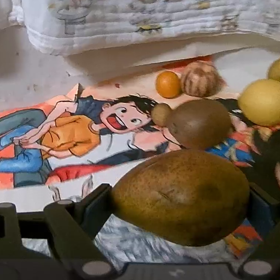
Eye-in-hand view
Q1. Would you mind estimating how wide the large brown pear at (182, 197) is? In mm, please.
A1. Close to 66 mm.

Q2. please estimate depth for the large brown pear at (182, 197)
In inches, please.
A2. About 4.8 in from the camera.

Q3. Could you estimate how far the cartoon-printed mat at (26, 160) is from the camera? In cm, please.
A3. That's 26.3 cm.

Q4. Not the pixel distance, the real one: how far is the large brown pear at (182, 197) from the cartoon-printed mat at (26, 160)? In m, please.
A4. approx 0.217 m

